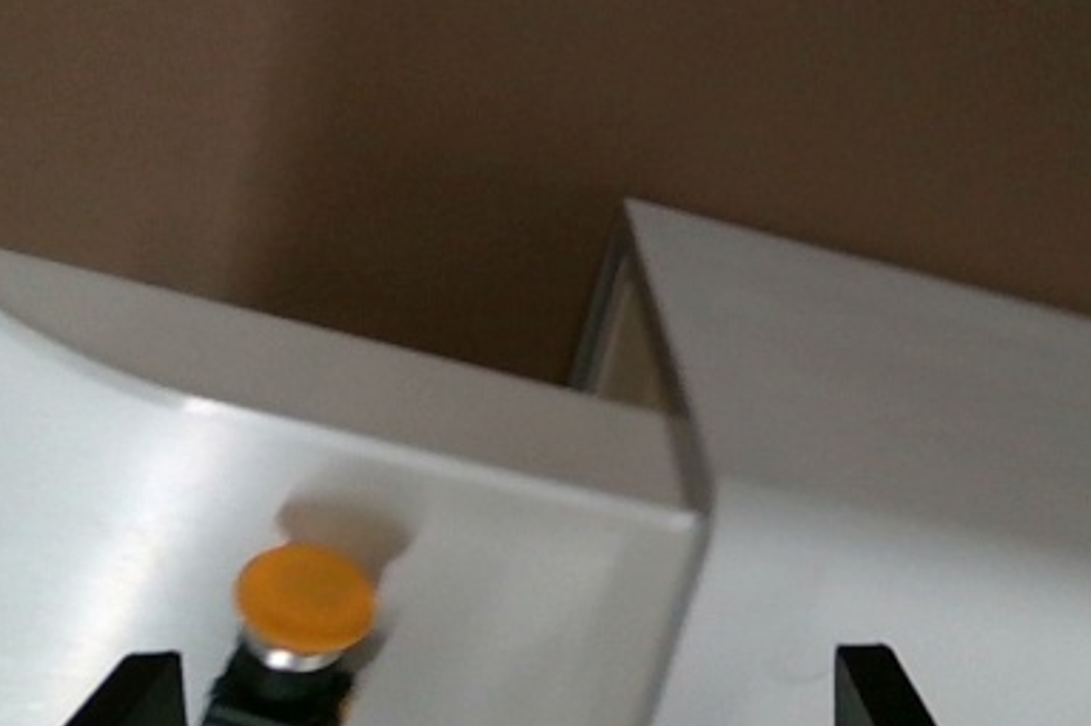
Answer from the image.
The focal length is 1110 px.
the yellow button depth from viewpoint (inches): 12
